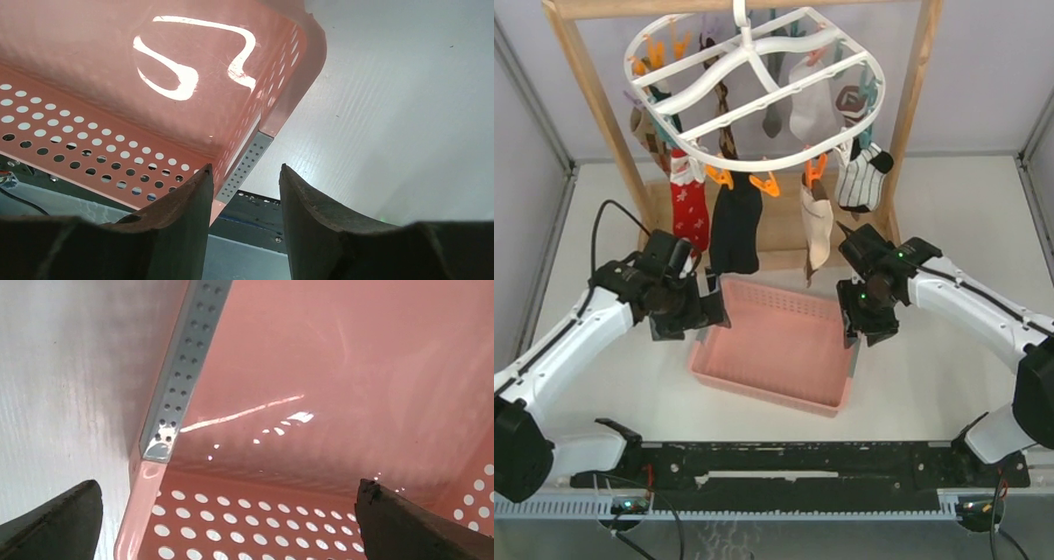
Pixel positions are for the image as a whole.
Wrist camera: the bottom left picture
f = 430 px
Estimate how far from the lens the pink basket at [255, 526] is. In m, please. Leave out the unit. 0.256
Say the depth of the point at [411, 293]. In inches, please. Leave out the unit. 10.5
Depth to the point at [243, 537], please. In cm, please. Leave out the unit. 24.1
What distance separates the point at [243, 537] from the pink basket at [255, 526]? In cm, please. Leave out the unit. 1.7
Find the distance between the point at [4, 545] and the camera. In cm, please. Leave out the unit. 8.6
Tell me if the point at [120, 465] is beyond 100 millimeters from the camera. Yes.
